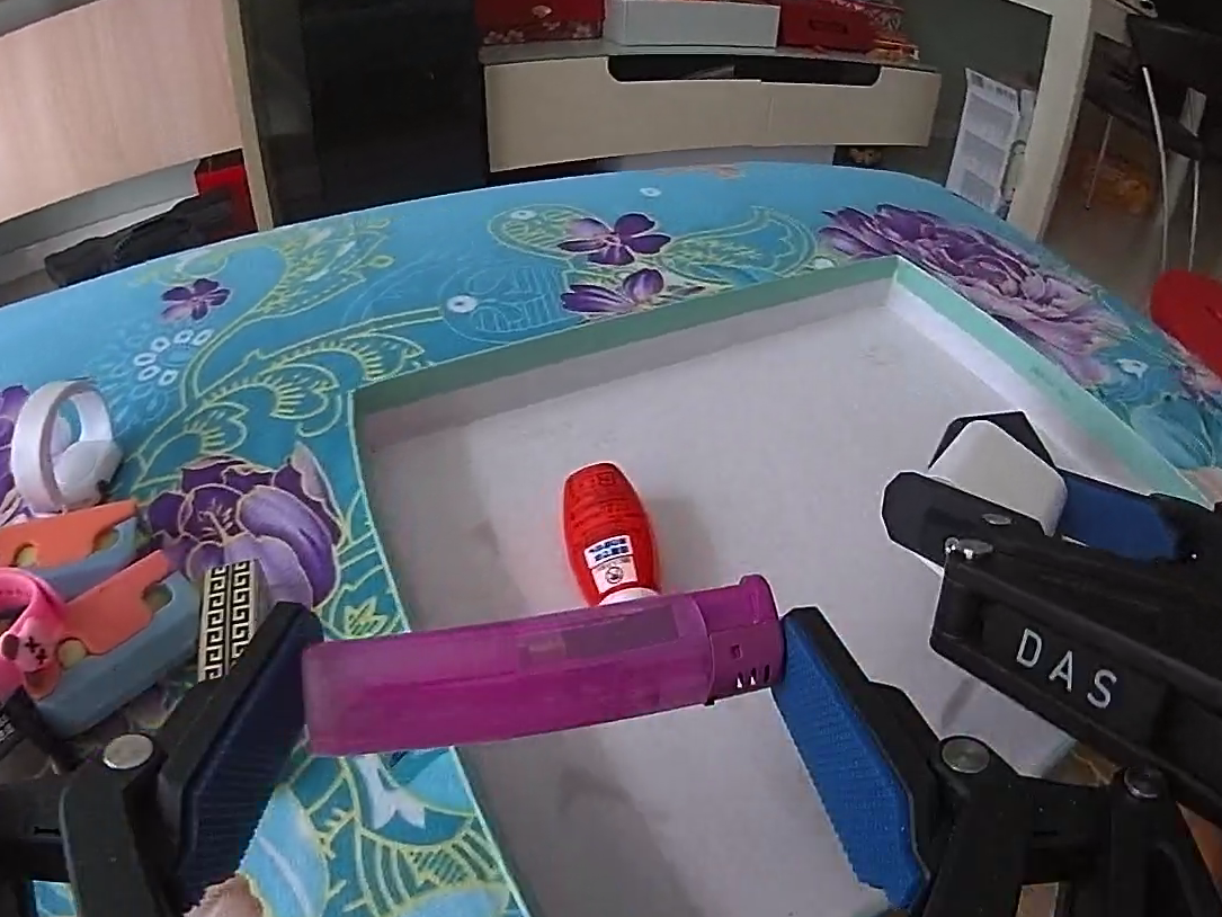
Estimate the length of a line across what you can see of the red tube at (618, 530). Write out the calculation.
True size ≈ 2.8 cm
Edges: (565, 540), (651, 524)
Size in pixels = √((651 − 565)² + (540 − 524)²) = 87 px
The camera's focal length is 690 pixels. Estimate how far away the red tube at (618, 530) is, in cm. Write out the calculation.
Depth = focal length × true size ÷ size in pixels = 690 × 2.8 ÷ 87 = 22.2 cm
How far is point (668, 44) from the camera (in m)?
1.343
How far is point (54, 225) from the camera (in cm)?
132.9
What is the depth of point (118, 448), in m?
0.268
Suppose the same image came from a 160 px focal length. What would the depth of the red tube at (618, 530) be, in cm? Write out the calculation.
Depth = focal length × true size ÷ size in pixels = 160 × 2.8 ÷ 87 = 5.1 cm
